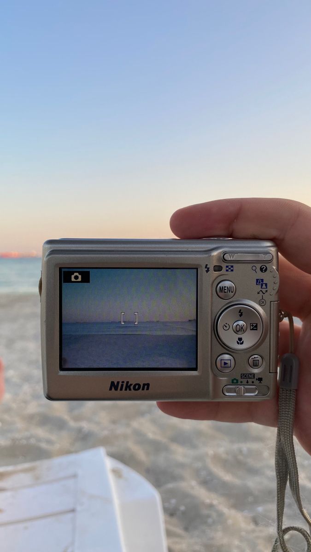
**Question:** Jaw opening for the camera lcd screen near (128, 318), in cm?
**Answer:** It measures about 5.2 cm.

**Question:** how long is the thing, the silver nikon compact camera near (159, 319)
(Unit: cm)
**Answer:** Approximately 9.0 cm.

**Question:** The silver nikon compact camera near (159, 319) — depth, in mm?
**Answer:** 250 mm or so.

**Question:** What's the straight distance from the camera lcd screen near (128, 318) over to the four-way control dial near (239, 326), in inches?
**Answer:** It's about 1.7 in.

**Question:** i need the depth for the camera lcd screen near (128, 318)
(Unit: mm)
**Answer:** 249 mm.

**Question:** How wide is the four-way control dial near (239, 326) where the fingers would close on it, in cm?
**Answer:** roughly 1.8 cm

